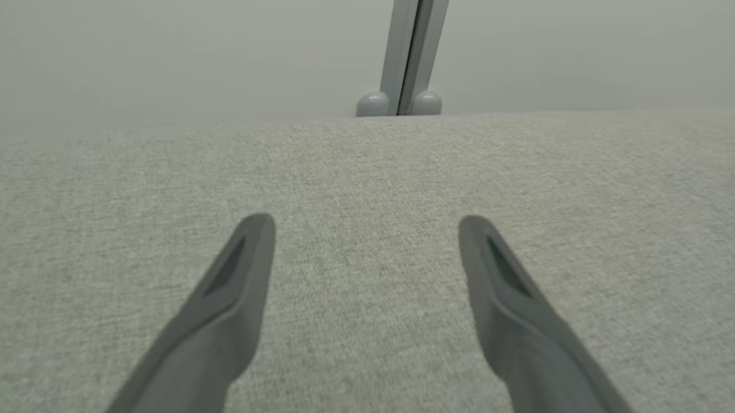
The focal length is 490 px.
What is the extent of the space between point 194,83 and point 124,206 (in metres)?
0.36

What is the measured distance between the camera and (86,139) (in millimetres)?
225

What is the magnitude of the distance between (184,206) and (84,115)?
0.39 metres

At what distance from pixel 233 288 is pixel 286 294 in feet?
0.24

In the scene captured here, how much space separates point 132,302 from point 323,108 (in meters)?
0.44

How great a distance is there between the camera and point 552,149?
0.25 meters

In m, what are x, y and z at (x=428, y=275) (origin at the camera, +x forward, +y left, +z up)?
(0.164, -0.021, -0.023)

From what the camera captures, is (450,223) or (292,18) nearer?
(450,223)

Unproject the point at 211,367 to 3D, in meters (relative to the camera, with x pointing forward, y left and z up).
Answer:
(0.073, 0.023, -0.024)

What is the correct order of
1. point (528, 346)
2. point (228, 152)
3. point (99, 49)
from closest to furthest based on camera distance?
point (528, 346), point (228, 152), point (99, 49)

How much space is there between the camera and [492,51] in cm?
58.4

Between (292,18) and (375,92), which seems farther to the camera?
(375,92)

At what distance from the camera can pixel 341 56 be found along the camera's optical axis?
0.53 metres

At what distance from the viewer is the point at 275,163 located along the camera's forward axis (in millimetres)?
218

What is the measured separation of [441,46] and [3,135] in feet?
1.48

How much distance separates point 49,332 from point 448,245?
4.97 inches

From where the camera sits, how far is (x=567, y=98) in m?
0.66

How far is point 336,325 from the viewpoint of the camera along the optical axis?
0.474 ft

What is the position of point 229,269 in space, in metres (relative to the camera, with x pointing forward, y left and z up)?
(0.087, 0.024, -0.011)

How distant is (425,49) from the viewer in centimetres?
56.0

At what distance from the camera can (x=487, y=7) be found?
0.55 meters

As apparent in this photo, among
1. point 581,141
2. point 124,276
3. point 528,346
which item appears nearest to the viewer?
point 528,346

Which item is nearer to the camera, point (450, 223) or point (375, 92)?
point (450, 223)
